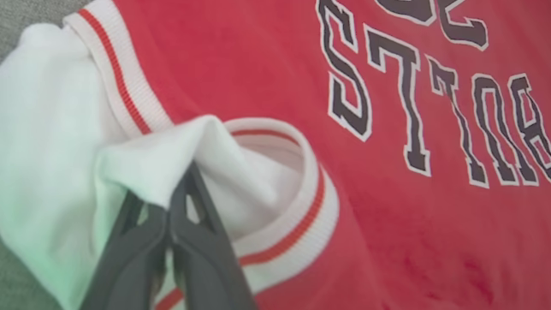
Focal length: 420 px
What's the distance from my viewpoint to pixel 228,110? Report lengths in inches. 5 in
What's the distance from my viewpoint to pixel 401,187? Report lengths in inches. 7 in
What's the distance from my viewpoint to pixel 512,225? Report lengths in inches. 8 in
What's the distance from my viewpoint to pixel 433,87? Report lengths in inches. 8 in
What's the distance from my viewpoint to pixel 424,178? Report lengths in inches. 7 in
